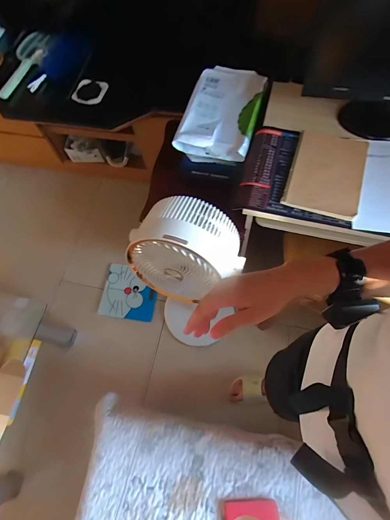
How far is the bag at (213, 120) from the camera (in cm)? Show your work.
Endpoints: (232, 68), (203, 161)
Physical size ≈ 30.9 cm
Size in pixels = √((232 − 203)² + (161 − 68)²) = 97 px
Focal length ≈ 290 px
Distance from the camera = focal length × physical size / size in pixels = 290 × 30.9 / 97 = 92.4 cm
